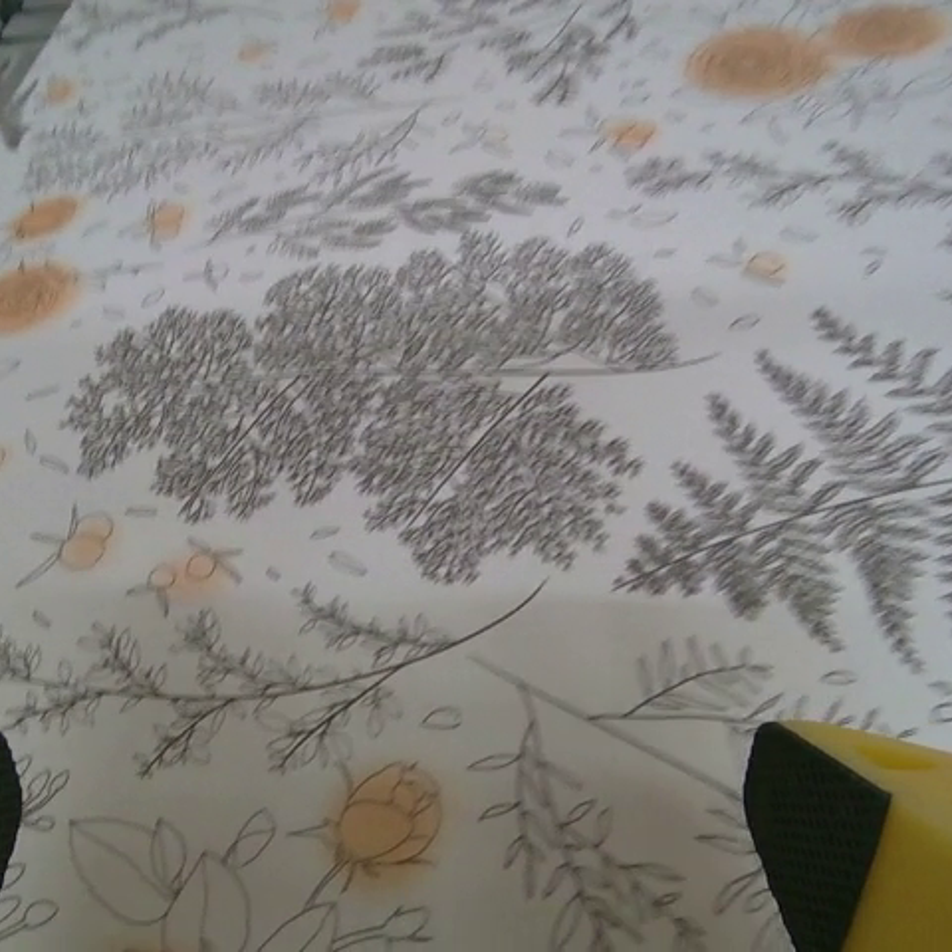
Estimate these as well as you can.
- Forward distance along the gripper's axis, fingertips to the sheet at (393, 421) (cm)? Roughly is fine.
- ~11 centimetres
